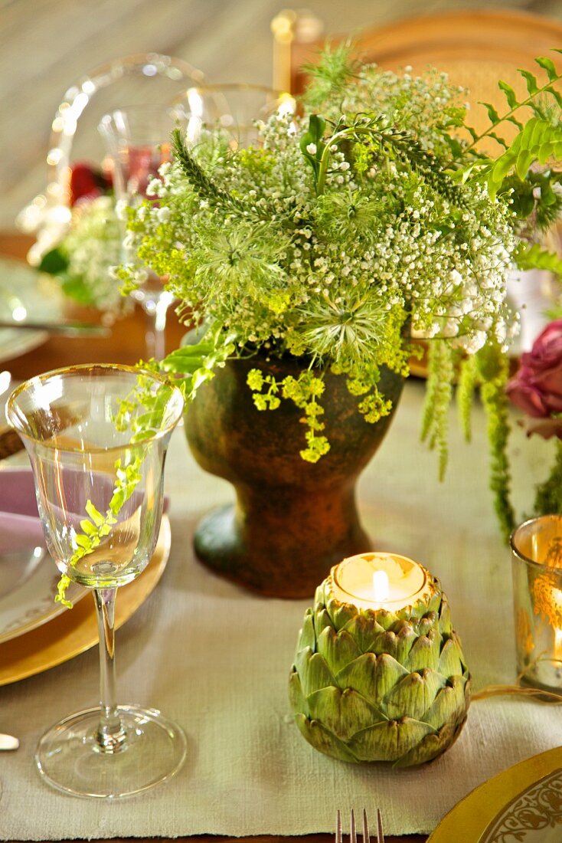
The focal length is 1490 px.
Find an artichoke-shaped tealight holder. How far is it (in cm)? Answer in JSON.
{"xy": [380, 674], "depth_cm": 61.1}
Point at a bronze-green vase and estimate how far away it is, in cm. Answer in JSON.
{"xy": [279, 480], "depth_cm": 73.7}
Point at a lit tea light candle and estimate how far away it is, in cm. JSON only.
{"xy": [380, 581], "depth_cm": 65.5}
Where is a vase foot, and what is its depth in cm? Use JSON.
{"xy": [269, 555], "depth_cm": 76.0}
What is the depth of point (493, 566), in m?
0.781
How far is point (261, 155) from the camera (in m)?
0.687
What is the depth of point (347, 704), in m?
0.616
